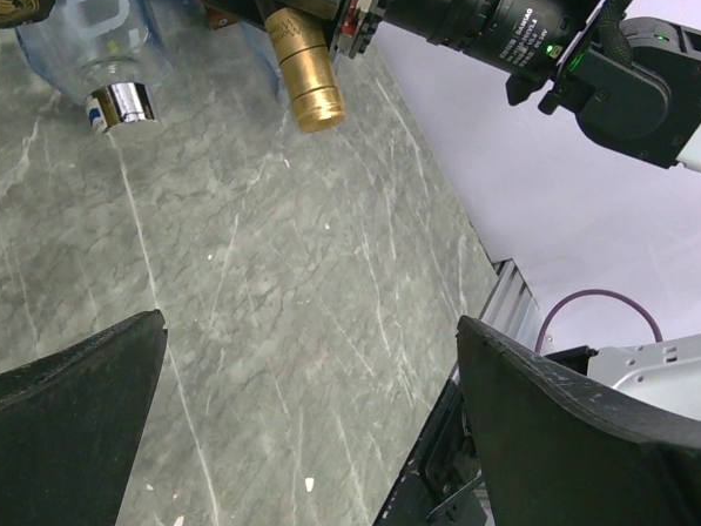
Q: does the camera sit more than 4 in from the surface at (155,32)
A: yep
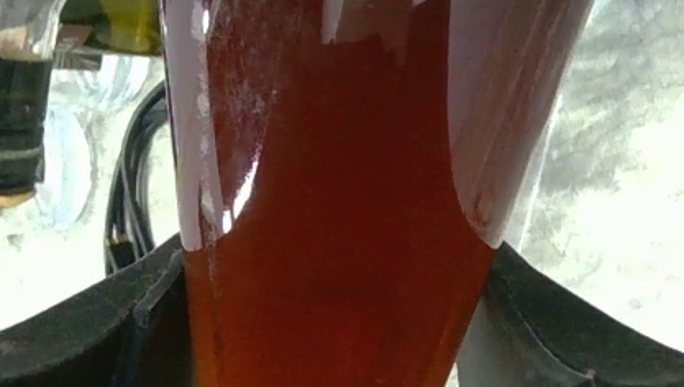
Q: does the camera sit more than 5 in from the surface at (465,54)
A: nope
